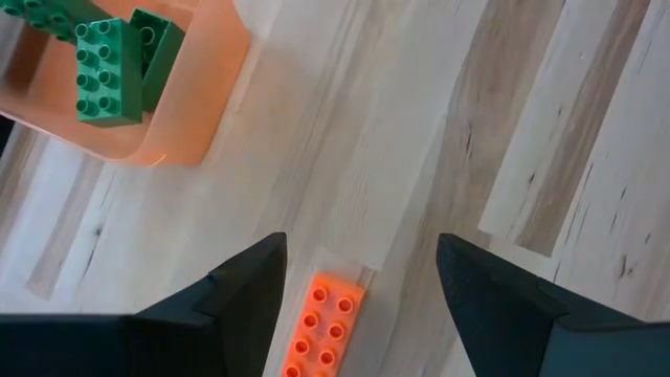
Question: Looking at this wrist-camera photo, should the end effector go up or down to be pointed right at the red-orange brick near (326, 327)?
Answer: Down

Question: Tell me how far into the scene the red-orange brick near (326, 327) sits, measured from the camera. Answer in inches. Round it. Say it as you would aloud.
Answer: Eight inches

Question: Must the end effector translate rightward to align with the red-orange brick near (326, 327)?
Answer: No

